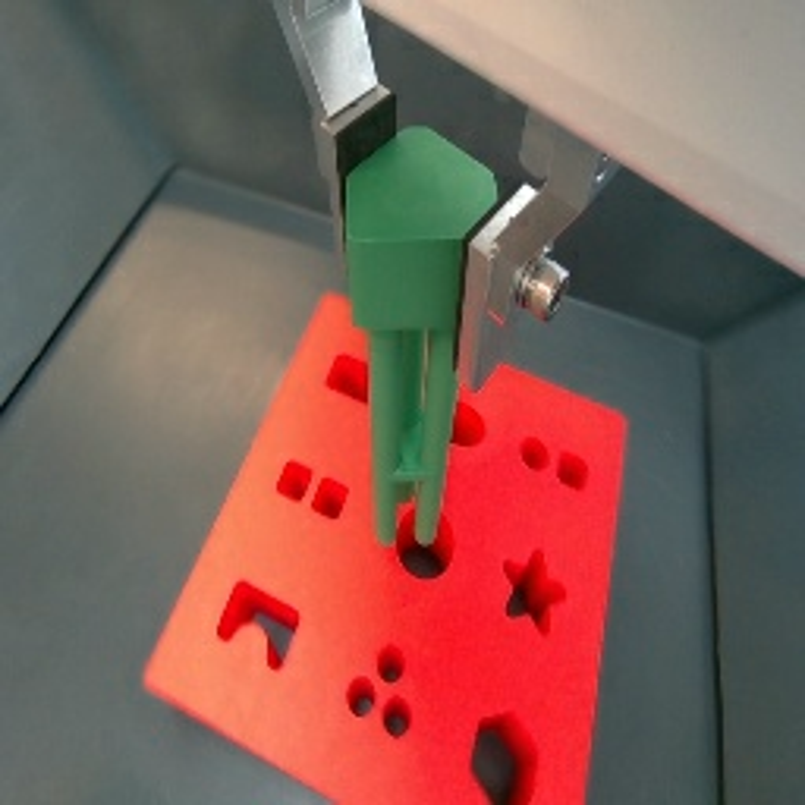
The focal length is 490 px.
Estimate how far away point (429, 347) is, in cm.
16.1
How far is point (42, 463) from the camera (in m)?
0.37
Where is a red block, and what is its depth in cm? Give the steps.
Position in the image: (388, 687)
Edges: (227, 502), (598, 657)
Apparent size = sqrt((598 - 227)^2 + (657 - 502)^2) = 402 px
Physical size ≈ 22.9 cm
Depth = focal length * physical size / apparent size = 490 * 22.9 / 402 = 27.9 cm
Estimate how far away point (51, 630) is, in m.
0.32
